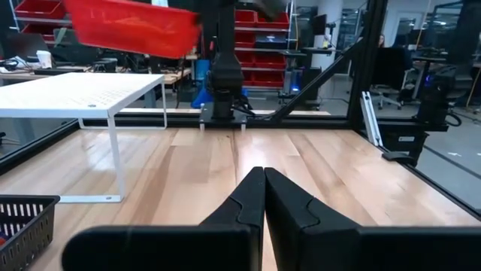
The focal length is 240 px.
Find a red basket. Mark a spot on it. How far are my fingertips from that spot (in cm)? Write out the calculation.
Where the fingertips would meet: at (265, 180), depth ≈ 11.0 cm
Red basket: at (124, 25), depth ≈ 28.9 cm
Forward = object depth − fingertip depth = 28.9 − 11.0 = 17.9 cm
Right of the fingertips ≈ -15.1 cm
Down from the fingertips ≈ -15.3 cm
Total distance = √(forward² + right² + down²) = √(17.9² + (-15.1)² + (-15.3)²) = 28.0 cm
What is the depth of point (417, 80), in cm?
373.9
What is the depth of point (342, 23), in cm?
363.3
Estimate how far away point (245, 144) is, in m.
0.56
